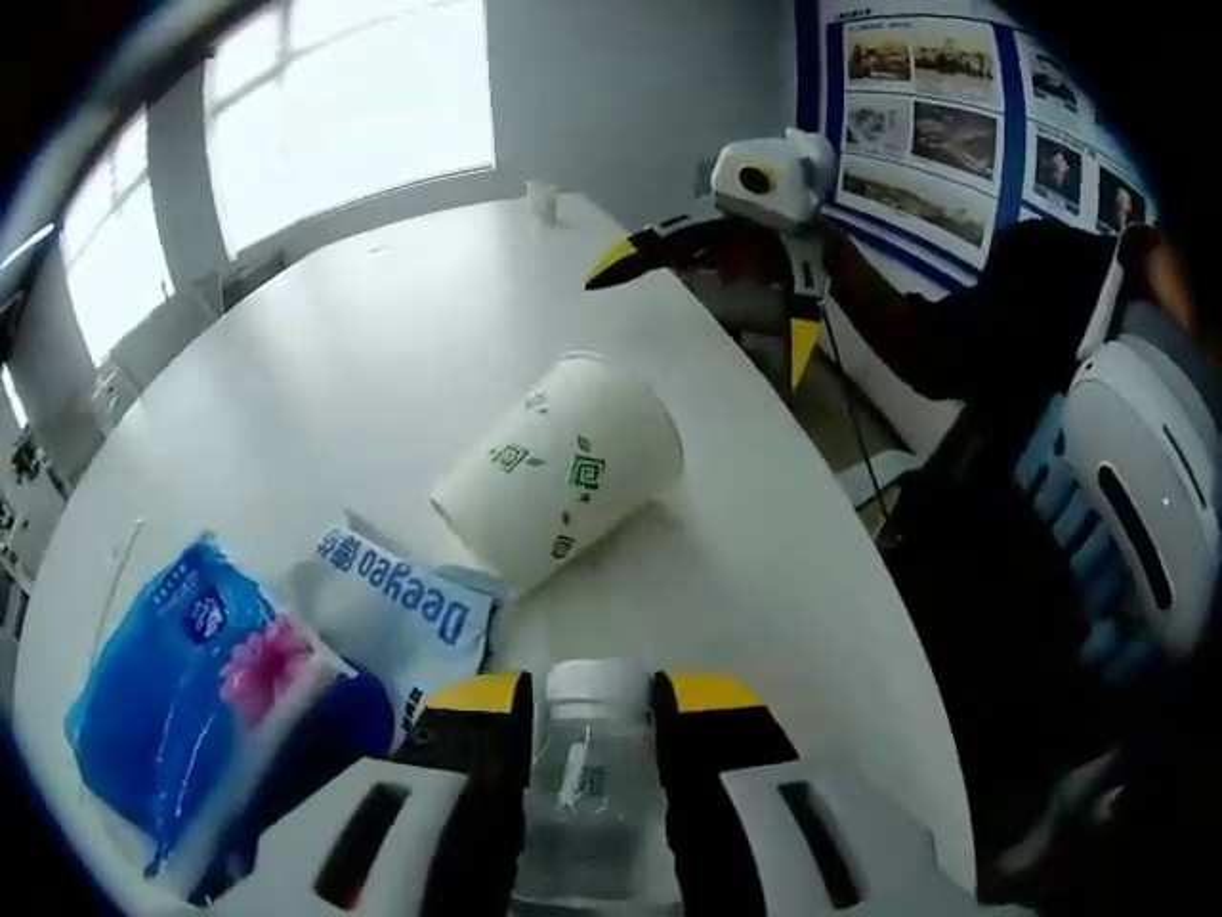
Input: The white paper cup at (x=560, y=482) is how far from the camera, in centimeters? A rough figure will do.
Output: 13 cm.
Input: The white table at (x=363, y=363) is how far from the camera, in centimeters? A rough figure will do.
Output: 32 cm.
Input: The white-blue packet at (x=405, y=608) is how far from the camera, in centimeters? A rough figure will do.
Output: 13 cm.
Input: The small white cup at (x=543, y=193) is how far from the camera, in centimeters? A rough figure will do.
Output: 73 cm.
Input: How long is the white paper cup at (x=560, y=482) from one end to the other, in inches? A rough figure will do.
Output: 3 in.
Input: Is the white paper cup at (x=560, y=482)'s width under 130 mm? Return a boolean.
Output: True
